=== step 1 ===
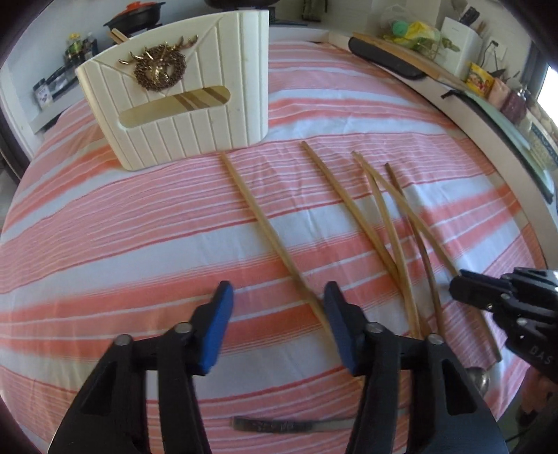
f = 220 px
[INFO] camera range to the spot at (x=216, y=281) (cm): 12.6
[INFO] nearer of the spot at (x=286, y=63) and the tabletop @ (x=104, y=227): tabletop @ (x=104, y=227)
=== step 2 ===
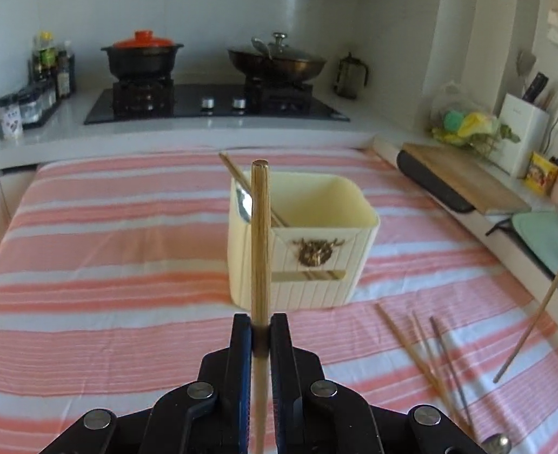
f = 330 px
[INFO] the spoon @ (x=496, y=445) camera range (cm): 24.7
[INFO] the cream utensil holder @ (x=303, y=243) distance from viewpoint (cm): 33.9
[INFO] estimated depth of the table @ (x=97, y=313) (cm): 33.9
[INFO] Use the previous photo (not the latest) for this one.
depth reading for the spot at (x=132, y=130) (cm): 13.5
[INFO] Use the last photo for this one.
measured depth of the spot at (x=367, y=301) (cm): 43.2
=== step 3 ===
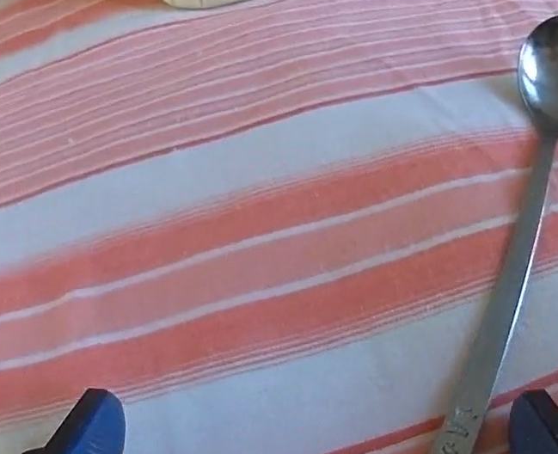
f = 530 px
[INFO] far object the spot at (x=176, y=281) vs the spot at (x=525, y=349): spot at (x=176, y=281)
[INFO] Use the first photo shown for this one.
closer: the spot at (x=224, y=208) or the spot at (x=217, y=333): spot at (x=217, y=333)
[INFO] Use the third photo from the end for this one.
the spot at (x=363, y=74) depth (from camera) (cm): 32.1
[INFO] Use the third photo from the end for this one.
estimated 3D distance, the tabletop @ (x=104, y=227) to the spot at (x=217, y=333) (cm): 14.4
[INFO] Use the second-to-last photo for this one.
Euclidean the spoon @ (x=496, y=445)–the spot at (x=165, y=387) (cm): 36.4
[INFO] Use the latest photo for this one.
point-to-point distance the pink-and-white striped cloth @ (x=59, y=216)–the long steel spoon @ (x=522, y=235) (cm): 14.2
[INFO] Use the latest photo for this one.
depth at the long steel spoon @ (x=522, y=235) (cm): 13.6
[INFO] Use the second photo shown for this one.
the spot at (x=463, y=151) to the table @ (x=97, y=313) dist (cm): 104.7
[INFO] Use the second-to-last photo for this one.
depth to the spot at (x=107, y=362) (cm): 29.3
